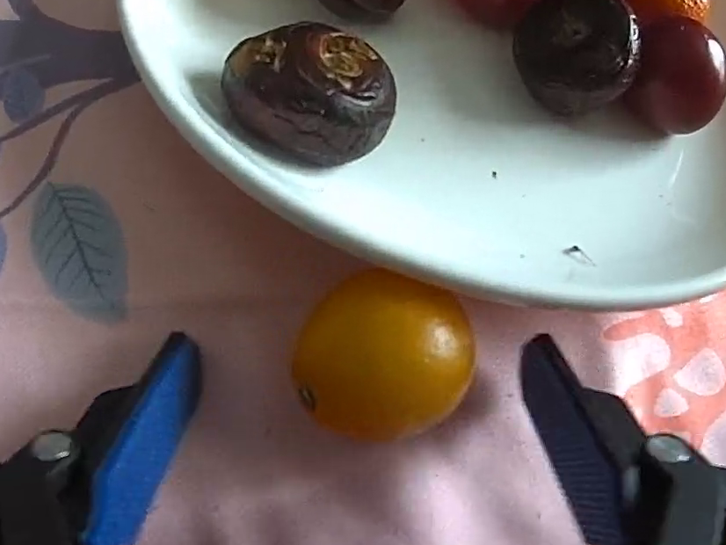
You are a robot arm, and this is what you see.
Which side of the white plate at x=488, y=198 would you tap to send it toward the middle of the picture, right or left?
right
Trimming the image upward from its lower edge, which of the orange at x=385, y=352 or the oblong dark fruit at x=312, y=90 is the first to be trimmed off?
the orange
